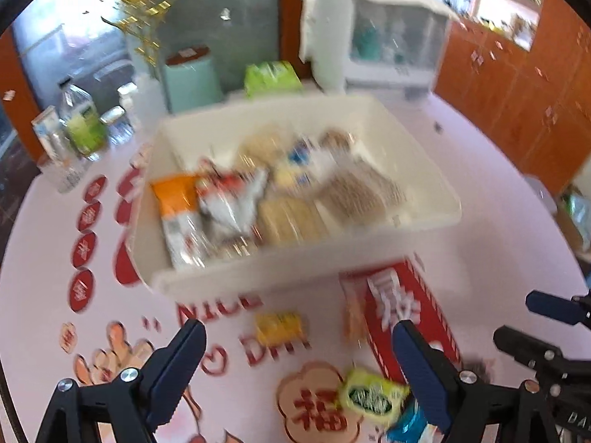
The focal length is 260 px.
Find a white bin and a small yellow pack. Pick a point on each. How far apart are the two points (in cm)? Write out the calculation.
White bin: at (298, 270), depth ≈ 22.8 cm
Small yellow pack: at (278, 326), depth ≈ 22.5 cm
Gap in the image plane ≈ 5.5 cm
Depth gap = 22.8 − 22.5 = 0.3 cm
Distance = √(gap in the image plane² + depth gap²) = √(5.5² + 0.3²) = 5.5 cm
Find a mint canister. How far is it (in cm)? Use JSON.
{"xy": [192, 81], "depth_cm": 35.9}
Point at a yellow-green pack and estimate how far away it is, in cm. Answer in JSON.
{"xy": [370, 396], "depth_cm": 19.5}
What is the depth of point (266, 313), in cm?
25.1
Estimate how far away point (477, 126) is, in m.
1.41
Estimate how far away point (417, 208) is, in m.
0.29
